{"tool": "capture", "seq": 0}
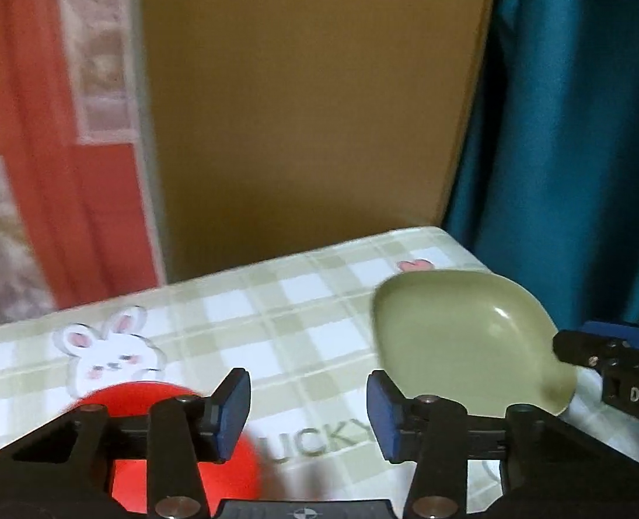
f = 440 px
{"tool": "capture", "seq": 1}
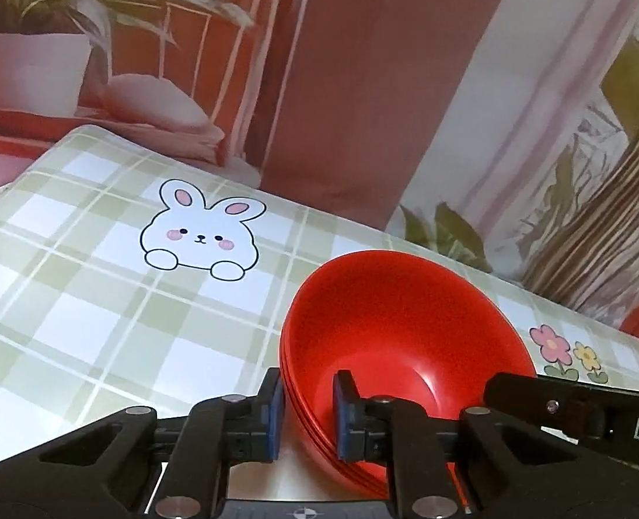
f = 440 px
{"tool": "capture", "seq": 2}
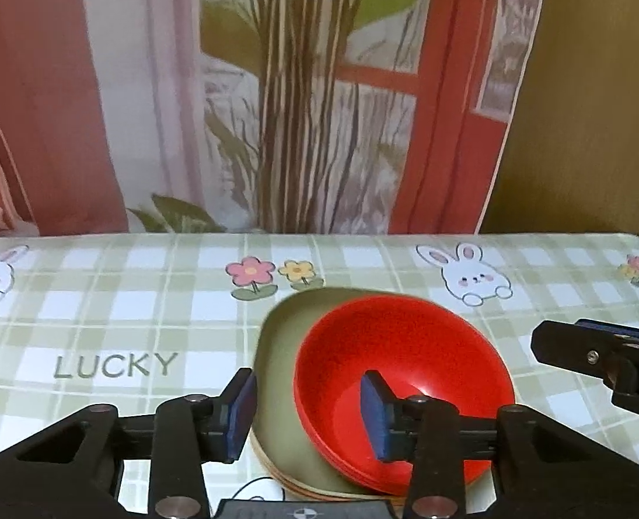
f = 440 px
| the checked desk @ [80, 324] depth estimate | 11.1 inches |
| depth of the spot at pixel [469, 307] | 13.3 inches |
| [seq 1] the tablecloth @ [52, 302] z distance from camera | 7.1 inches |
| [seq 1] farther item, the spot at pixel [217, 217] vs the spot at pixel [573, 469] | the spot at pixel [217, 217] |
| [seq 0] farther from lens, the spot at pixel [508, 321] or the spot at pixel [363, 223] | the spot at pixel [363, 223] |
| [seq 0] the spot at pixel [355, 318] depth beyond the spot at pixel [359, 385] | 2.1 inches |
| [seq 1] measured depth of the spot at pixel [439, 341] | 7.9 inches |
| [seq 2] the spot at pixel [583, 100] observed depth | 14.2 inches |
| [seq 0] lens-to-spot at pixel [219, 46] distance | 10.6 inches |
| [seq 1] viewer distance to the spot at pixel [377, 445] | 3.9 inches |
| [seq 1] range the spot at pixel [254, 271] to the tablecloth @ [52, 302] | 4.2 inches |
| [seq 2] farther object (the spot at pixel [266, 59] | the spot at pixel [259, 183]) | the spot at pixel [259, 183] |
